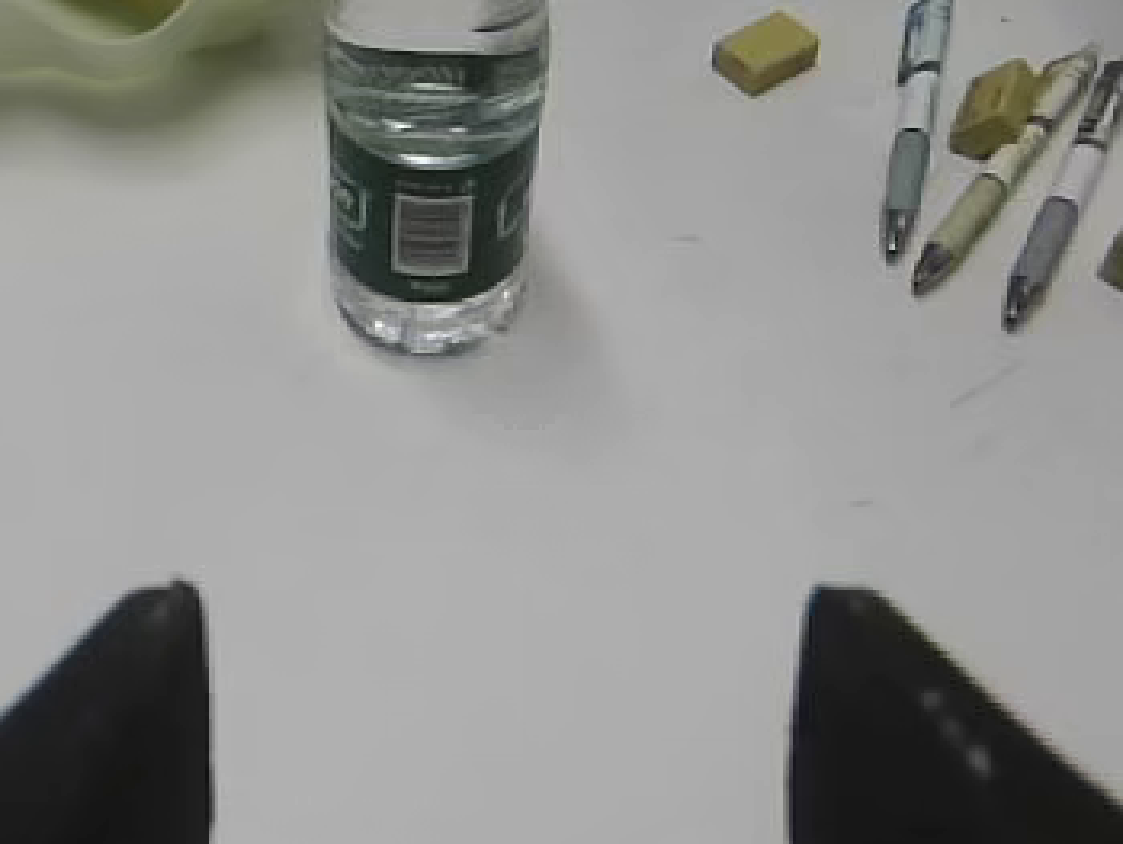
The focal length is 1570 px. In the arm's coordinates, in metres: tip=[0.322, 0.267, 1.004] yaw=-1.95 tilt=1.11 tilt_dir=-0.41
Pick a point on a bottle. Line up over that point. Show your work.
Bottle: at (441, 110)
Going straight down, the gripper lands: below the picture
Gap right in the picture ≈ 0.000 m
Gap up in the picture ≈ 0.232 m
Picture right, in the arm's axes = (cos(yaw), sin(yaw)) = (cos(-1.95), sin(-1.95)) = (-0.370, -0.929)
Picture up, in the arm's axes = (-sin(yaw), cos(yaw)) = (0.929, -0.370)
Move = gap right × picture right + gap up × picture up = 0.000 × (-0.370, -0.929) + 0.232 × (0.929, -0.370) = (0.216, -0.086) m
New position = tip + move = (0.322, 0.267) + (0.216, -0.086) = (0.538, 0.181) m
Length of the move = √(0.216² + (-0.086)²) = 0.232 m
Lined up already (within 0.02 m)? 0.232 ≥ 0.02, so no
